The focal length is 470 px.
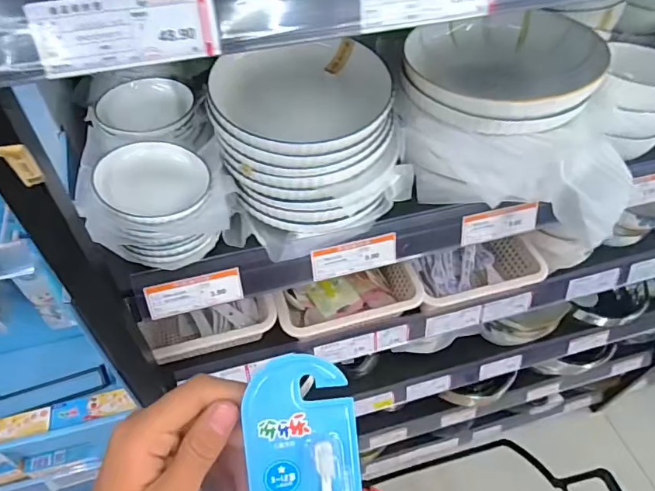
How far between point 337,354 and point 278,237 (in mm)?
254

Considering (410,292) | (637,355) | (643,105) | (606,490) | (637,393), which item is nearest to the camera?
(643,105)

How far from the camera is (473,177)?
48.3 centimetres

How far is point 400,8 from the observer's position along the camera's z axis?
1.002ft

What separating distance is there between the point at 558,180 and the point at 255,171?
30.0cm

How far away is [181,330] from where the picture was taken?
68.1 cm

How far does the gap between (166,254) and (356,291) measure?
0.327 metres

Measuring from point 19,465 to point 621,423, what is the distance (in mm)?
1678

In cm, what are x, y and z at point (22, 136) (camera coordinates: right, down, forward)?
(-19.6, -7.0, 28.8)

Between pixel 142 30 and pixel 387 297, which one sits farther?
pixel 387 297

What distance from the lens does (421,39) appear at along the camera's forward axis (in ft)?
1.827

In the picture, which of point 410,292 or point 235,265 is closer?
point 235,265

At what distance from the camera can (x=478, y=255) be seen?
2.494ft

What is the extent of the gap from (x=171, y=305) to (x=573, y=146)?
43.1cm

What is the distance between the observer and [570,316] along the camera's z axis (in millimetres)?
1019

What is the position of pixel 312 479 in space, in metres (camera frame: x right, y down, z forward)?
(-0.009, 0.135, 0.275)

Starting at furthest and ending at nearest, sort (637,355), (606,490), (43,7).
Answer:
1. (637,355)
2. (606,490)
3. (43,7)

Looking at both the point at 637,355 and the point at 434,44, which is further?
the point at 637,355

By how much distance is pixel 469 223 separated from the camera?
0.552 meters

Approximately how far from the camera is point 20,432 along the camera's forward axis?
0.704m

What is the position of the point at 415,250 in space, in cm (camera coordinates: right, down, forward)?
(9.7, 0.6, 53.3)

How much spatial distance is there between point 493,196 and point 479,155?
1.68 inches

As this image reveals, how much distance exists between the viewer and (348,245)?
1.661 feet
